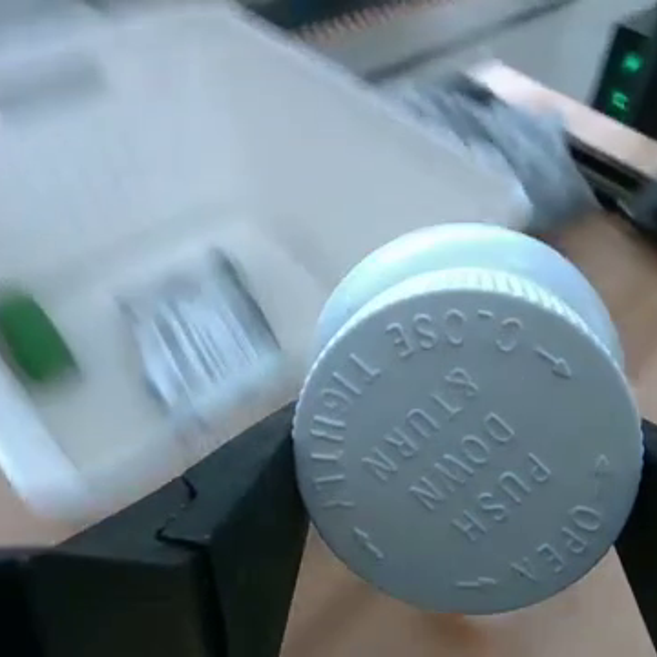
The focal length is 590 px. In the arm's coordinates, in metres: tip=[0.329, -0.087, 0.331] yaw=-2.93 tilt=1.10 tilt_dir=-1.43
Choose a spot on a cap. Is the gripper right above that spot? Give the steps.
Cap: pixel (471, 438)
Spot straight below the gripper: (463, 436)
Gap right in the image ≈ -0.004 m
Gap up in the image ≈ -0.014 m
Image right, in the arm's axes = (cos(yaw), sin(yaw)) = (cos(-2.93), sin(-2.93)) = (-0.978, -0.210)
Image up, in the arm's axes = (-sin(yaw), cos(yaw)) = (0.210, -0.978)
Move = gap right × image right + gap up × image up = -0.004 × (-0.978, -0.210) + (-0.014) × (0.210, -0.978) = (0.001, 0.015) m
Target = tip + move = (0.329, -0.087) + (0.001, 0.015) = (0.330, -0.072) m
Length of the move = √(0.001² + 0.015²) = 0.015 m
Lined up (within 0.02 m)? 0.015 < 0.02, so yes
